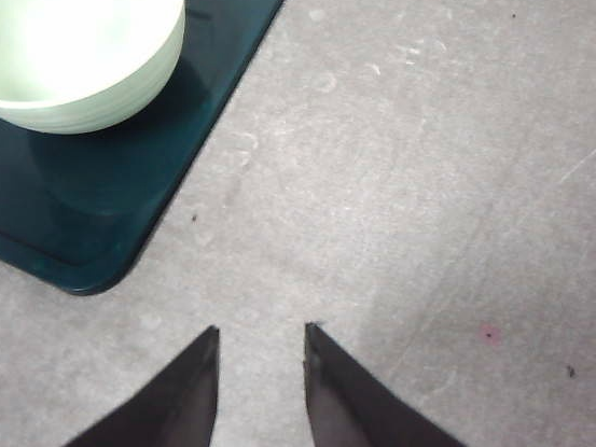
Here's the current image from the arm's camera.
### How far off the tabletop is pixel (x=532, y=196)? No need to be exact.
About 0 cm.

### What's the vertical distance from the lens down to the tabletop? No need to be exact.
About 24 cm.

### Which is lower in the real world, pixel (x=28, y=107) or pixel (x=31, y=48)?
Pixel (x=31, y=48).

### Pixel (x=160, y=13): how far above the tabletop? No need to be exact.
About 4 cm.

